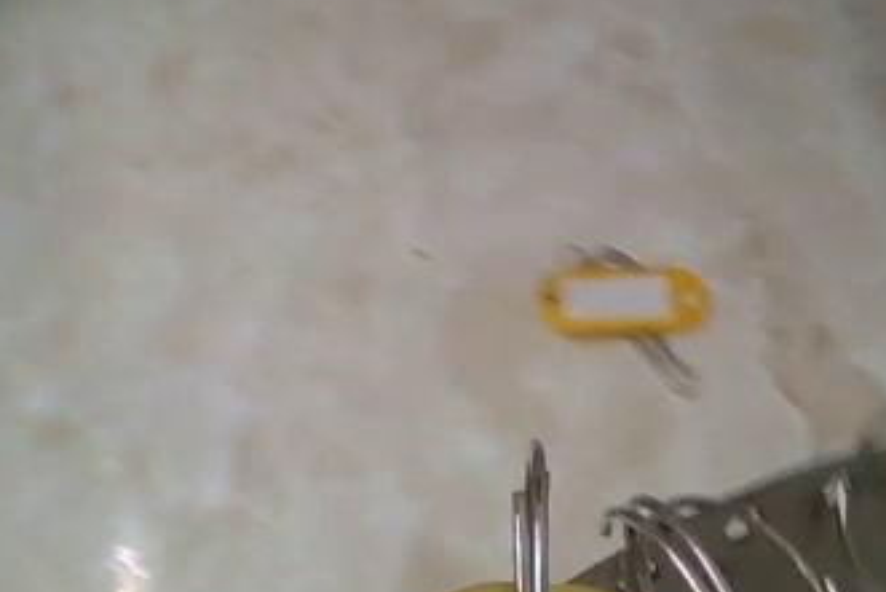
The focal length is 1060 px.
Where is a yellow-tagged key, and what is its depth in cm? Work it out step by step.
Location: (587, 301)
Edges: (542, 301), (710, 301)
Size in the image = 710 − 542 = 168 px
Physical size ≈ 4.8 cm
Distance = focal length × physical size ÷ size in the image = 1060 × 4.8 ÷ 168 = 30.3 cm
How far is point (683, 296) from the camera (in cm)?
30.3
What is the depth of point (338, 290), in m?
0.315
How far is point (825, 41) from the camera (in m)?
0.362
